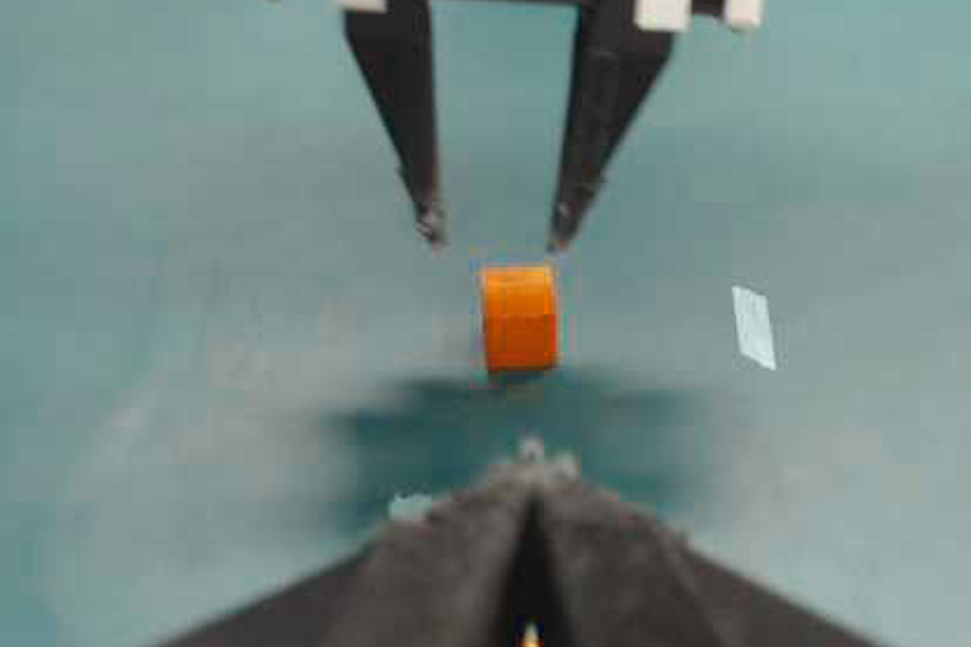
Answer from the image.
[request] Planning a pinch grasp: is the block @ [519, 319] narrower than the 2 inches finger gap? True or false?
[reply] True
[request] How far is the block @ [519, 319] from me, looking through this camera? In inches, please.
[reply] 19 inches
